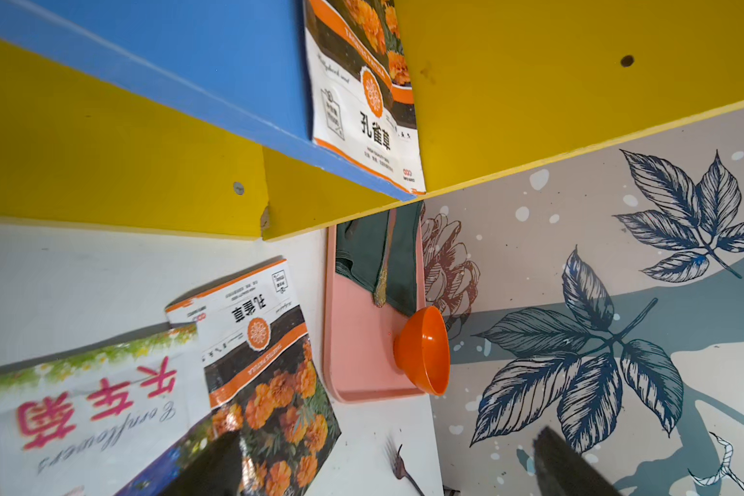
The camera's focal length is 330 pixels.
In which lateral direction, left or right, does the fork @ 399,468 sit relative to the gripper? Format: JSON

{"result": "right"}

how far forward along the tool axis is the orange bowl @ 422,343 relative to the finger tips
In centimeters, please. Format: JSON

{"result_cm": 25.9}

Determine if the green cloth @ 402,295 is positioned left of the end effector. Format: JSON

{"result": false}

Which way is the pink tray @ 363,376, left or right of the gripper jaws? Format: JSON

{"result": "left"}

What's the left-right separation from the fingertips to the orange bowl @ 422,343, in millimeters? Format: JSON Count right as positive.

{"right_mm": 42}

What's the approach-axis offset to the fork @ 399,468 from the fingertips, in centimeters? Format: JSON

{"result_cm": 19.9}

